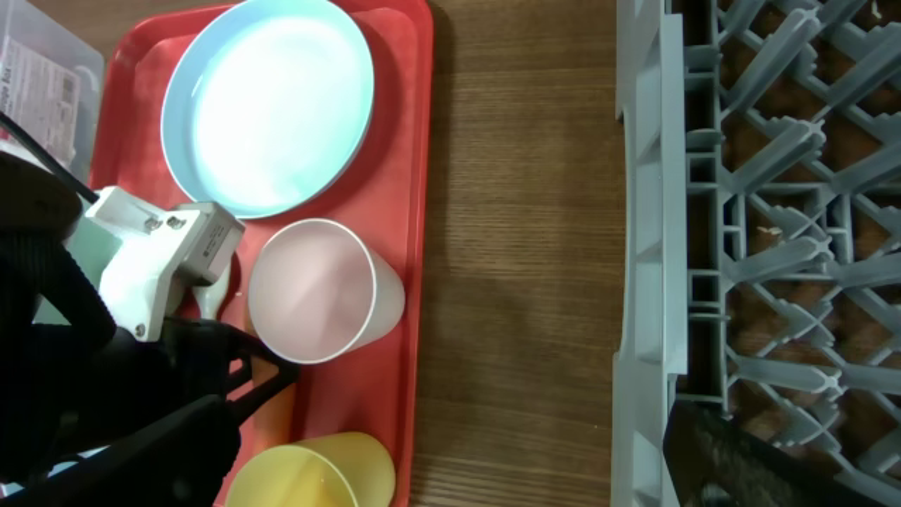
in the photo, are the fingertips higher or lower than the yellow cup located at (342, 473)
The fingertips are higher in the photo.
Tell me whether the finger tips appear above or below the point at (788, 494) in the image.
In the image, the finger tips are above the point at (788, 494).
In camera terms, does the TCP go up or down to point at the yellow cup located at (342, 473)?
That's a move down.
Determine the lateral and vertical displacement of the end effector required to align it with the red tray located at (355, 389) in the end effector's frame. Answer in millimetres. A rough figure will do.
Go 63 mm to the left and 144 mm down.
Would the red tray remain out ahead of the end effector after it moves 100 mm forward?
yep
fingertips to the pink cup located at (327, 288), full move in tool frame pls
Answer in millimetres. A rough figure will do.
In the gripper frame, the offset from the fingertips to the pink cup located at (327, 288) is 82 mm to the left, 79 mm down and 200 mm forward.
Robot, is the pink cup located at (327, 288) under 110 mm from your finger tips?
nope
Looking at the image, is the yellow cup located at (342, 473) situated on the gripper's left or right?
The yellow cup located at (342, 473)? left.
